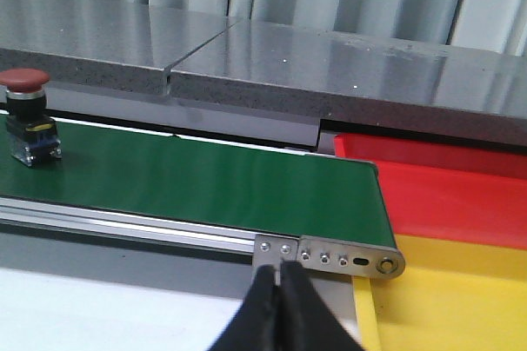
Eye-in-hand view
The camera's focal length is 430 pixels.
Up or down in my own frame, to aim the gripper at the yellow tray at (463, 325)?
Down.
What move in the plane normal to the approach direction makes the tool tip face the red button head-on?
Left 0.203 metres, up 0.025 metres.
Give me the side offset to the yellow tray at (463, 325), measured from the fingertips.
Right 0.148 metres.
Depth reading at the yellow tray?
About 0.352 metres.
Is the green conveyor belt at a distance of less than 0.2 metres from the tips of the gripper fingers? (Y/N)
N.
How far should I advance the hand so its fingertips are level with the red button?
About 0.246 metres.
